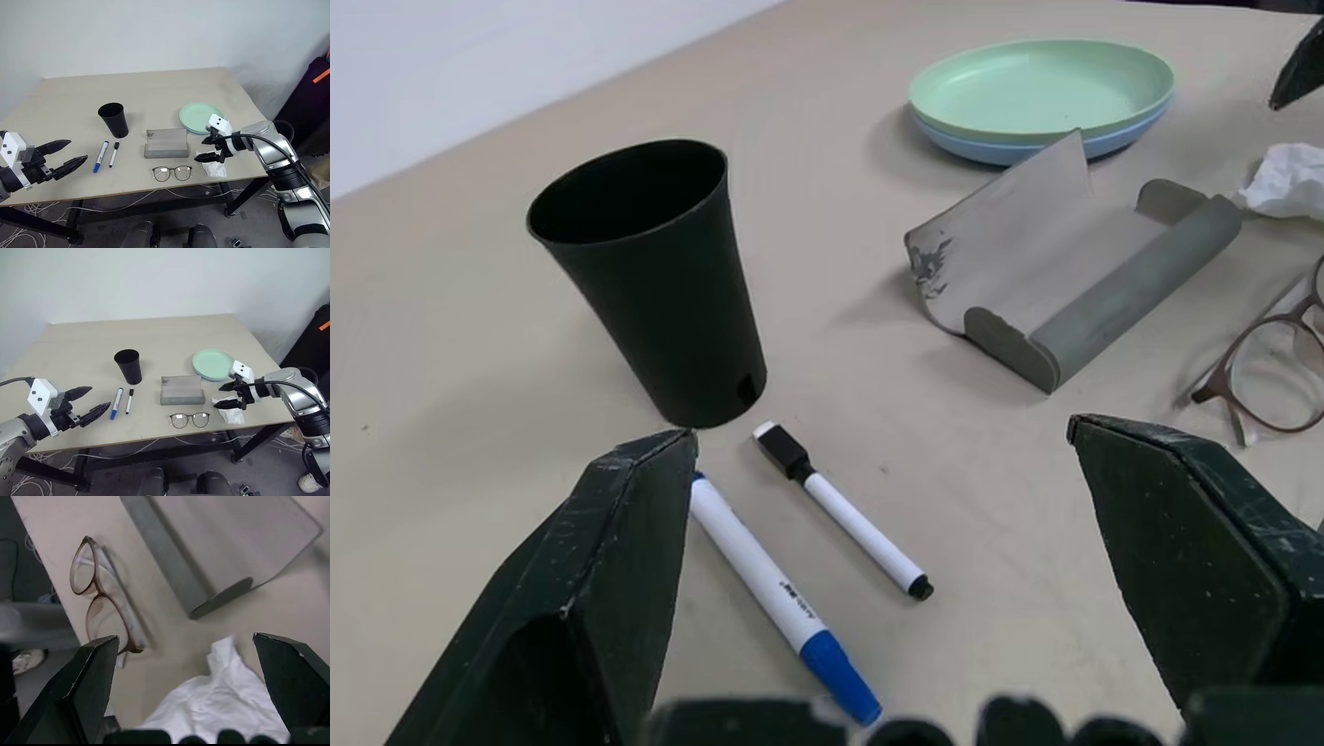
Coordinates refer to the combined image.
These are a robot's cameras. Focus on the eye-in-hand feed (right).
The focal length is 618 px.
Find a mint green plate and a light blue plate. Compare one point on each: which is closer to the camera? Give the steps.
Mint green plate: at (1037, 86), depth ≈ 48.6 cm
Light blue plate: at (998, 152), depth ≈ 40.5 cm
Depths: 40.5 < 48.6
Closer: light blue plate
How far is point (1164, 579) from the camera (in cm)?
7.8
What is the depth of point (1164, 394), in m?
0.27
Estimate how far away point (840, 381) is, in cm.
29.6
